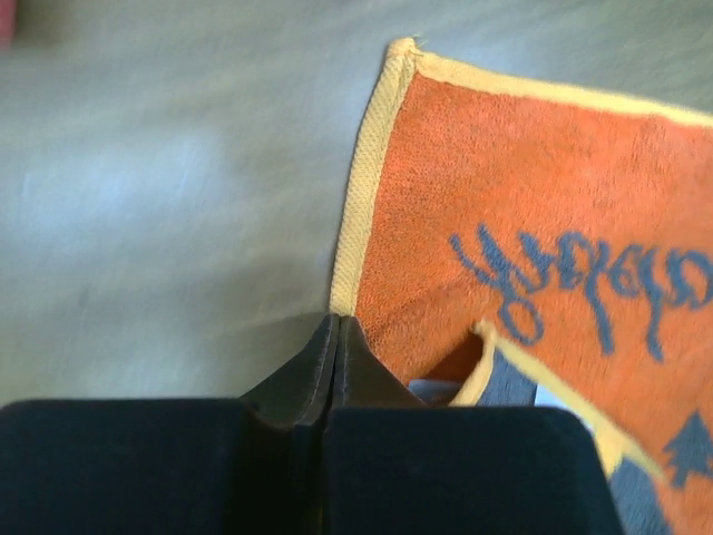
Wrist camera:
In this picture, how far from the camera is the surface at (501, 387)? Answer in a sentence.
Relative to the camera, the surface at (501, 387) sits at a depth of 6.3 inches.

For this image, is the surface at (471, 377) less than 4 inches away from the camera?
nope

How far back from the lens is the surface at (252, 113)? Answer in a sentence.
Measured from the camera, the surface at (252, 113) is 5.2 inches away.

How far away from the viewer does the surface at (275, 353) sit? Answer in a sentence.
The surface at (275, 353) is at a depth of 5.9 inches.

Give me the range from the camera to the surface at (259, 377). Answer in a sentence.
The z-distance from the camera to the surface at (259, 377) is 5.9 inches.

